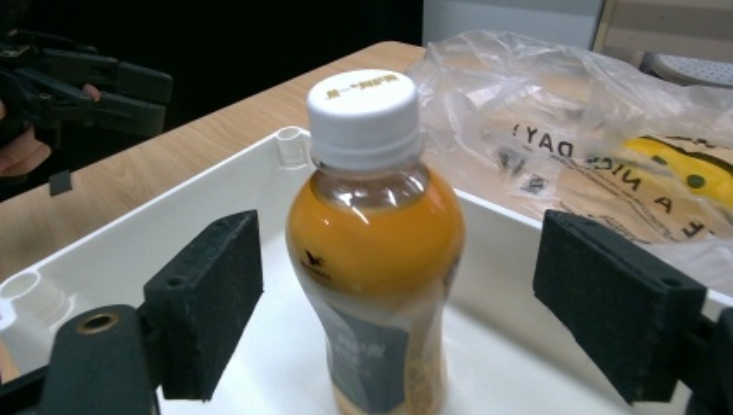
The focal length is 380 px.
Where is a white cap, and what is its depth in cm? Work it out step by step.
Position in the image: (362, 101)
Opposite edges: (309, 124), (418, 116)
Size in the image = √((418 − 309)² + (124 − 116)²) = 109 px
Physical size ≈ 2.9 cm
Depth = focal length × physical size / size in the image = 380 × 2.9 / 109 = 10.1 cm
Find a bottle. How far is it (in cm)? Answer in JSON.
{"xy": [376, 232], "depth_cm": 10.4}
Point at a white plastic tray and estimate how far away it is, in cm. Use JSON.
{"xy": [522, 370], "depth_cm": 19.7}
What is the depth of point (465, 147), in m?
0.302
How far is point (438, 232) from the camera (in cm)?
11.0
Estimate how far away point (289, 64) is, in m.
1.401
